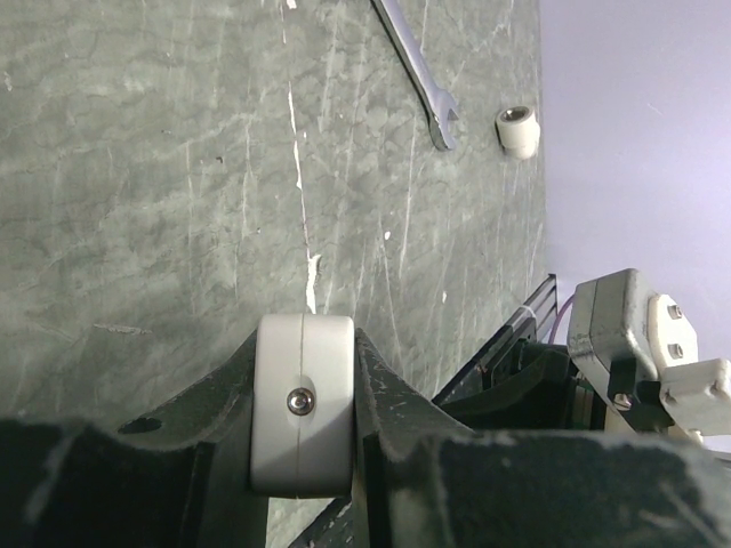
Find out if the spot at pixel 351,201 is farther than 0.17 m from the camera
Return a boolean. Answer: true
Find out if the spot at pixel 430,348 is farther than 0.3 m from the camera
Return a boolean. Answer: true
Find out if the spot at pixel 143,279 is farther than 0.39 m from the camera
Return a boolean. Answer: false
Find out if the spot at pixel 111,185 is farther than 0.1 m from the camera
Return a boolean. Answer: true
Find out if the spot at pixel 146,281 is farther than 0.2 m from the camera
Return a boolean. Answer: false
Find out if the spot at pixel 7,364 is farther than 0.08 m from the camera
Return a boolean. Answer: true
